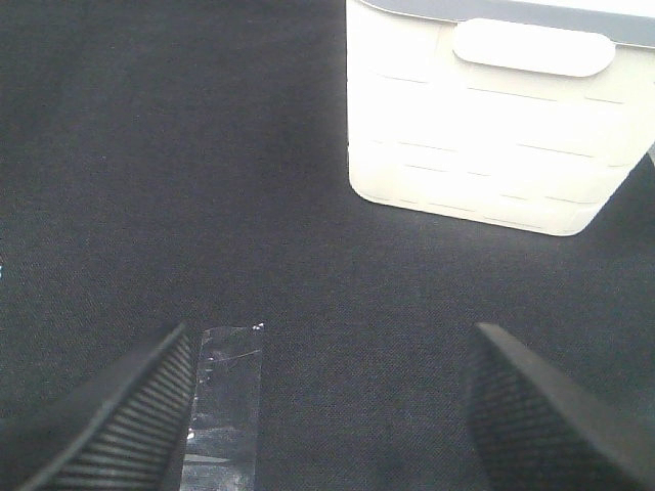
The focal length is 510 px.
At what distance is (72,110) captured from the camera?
0.52 meters

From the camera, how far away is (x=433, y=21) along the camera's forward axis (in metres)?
0.29

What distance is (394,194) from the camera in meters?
0.44

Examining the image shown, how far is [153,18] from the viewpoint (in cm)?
63.0

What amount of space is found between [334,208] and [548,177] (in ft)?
0.57

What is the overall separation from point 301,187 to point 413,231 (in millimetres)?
109

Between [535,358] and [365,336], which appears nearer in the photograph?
[535,358]

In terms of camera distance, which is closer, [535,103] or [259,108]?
[535,103]

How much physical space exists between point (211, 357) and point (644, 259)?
13.97 inches

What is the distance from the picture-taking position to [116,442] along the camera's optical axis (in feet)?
0.26

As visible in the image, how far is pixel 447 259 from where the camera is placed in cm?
42.0

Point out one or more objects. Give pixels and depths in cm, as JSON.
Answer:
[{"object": "white bin", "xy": [482, 134], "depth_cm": 35.6}, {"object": "black mat", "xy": [154, 153], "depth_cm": 48.5}]

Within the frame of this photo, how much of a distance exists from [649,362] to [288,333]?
259 millimetres

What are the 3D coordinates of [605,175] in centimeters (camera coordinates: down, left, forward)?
(-3.7, -19.5, 36.3)

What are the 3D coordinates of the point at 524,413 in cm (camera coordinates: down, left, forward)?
(3.3, -3.5, 9.1)

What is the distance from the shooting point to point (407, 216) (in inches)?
17.62

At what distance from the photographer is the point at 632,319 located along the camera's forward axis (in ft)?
1.28

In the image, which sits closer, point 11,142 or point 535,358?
point 535,358
